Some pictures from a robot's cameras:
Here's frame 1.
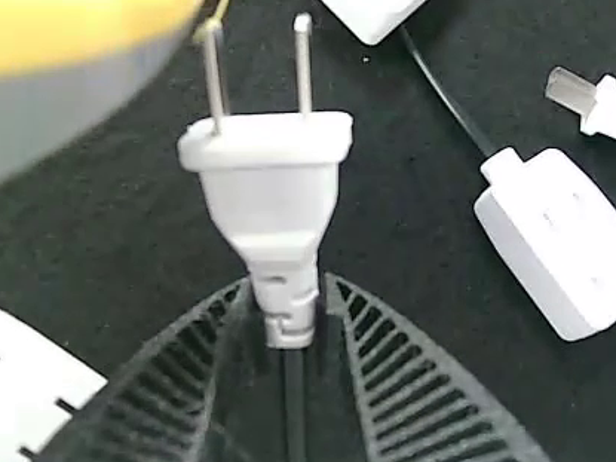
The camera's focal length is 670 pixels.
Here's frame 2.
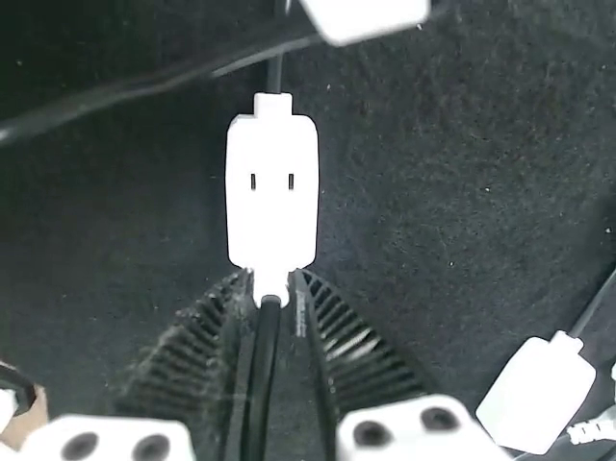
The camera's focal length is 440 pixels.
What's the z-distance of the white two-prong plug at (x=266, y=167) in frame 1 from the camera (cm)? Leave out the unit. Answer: 10.4
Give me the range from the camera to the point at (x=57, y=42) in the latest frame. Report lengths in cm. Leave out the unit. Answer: 13.2
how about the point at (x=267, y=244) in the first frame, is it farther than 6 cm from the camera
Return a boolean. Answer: True
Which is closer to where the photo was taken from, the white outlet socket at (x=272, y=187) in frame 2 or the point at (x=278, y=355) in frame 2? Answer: white outlet socket at (x=272, y=187) in frame 2
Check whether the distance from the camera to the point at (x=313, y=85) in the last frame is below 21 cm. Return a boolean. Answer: True
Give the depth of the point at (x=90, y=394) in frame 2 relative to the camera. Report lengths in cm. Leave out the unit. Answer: 18.7
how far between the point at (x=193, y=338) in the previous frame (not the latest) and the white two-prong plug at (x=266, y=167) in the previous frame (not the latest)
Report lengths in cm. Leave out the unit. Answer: 3.1
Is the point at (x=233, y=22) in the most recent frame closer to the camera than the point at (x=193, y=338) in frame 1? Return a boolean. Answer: False
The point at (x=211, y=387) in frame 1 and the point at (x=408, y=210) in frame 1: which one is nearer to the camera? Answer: point at (x=211, y=387) in frame 1
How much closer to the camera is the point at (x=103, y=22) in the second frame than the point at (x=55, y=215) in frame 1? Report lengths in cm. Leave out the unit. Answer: 5.2
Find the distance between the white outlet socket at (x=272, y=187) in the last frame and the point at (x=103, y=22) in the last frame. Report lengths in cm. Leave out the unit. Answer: 7.1
